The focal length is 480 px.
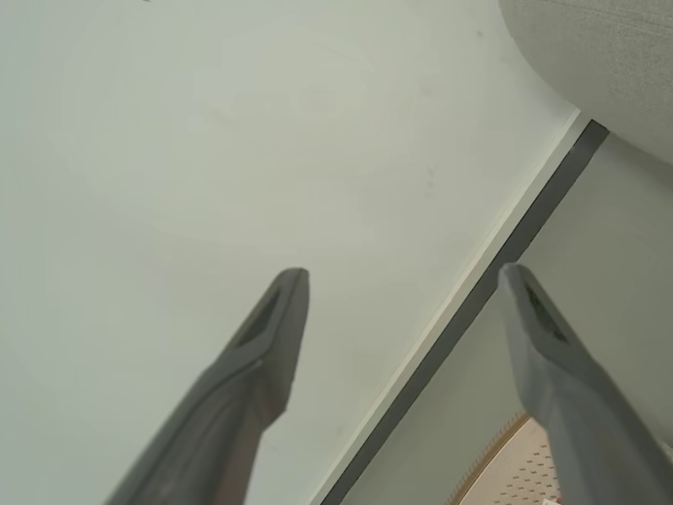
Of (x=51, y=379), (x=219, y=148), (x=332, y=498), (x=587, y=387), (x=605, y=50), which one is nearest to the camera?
(x=587, y=387)

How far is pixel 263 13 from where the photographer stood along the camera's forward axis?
52.3 cm

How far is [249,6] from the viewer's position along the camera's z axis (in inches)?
20.45

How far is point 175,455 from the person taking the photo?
74 millimetres

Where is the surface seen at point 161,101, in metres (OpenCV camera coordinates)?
(-0.185, -0.163, 0.559)

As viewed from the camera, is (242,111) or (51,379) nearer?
(242,111)

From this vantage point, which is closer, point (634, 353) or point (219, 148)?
point (634, 353)

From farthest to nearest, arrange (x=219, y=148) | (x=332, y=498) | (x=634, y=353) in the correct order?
(x=332, y=498) → (x=219, y=148) → (x=634, y=353)

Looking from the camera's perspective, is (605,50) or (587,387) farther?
(605,50)

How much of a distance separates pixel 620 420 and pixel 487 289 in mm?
681

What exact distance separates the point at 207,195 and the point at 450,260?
0.343m

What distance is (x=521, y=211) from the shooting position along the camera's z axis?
2.172 feet

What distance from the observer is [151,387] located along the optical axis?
2.470ft

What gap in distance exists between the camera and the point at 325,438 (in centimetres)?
85.8

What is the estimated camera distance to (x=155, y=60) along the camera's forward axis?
21.23 inches

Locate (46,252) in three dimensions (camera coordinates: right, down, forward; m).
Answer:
(-0.342, 0.000, 0.632)

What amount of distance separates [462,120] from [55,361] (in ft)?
2.086

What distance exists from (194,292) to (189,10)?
343mm

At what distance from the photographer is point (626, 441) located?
6.4 centimetres

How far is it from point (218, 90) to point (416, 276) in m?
0.357

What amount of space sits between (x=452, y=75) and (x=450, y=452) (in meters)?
0.543

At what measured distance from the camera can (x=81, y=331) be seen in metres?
0.693

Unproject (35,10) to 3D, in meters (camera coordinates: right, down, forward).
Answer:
(-0.285, -0.232, 0.509)
